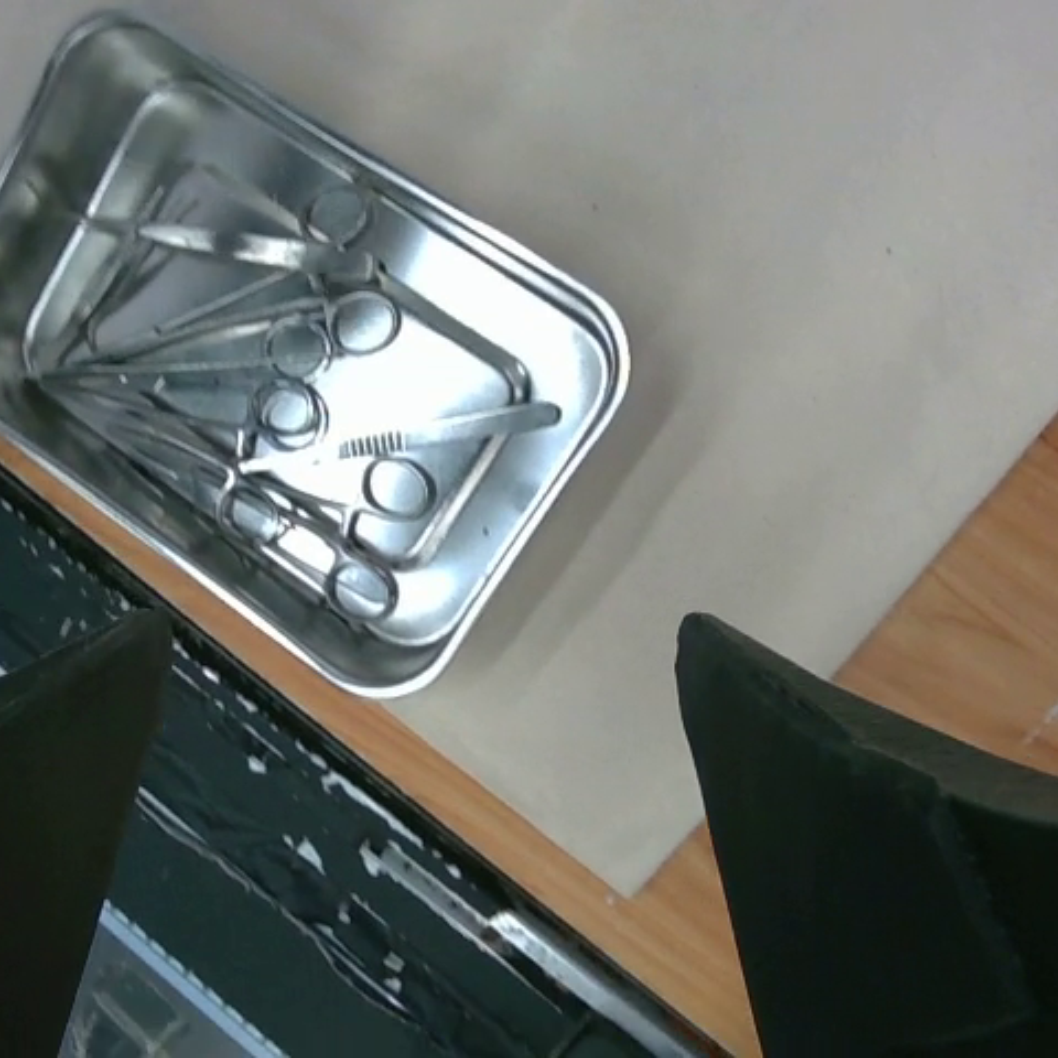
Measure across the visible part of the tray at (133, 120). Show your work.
Real size ≈ 16.2 cm
Edges: (134, 532), (381, 164)
Apparent size = √((381 − 134)² + (532 − 164)²) = 443 px
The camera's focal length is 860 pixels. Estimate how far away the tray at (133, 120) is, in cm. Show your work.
Depth = focal length × real size / apparent size = 860 × 16.2 / 443 = 31.4 cm
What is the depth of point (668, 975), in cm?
33.0
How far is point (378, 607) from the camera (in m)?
0.340
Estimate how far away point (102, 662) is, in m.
0.123
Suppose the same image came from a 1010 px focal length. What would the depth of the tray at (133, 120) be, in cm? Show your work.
Depth = focal length × real size / apparent size = 1010 × 16.2 / 443 = 36.9 cm
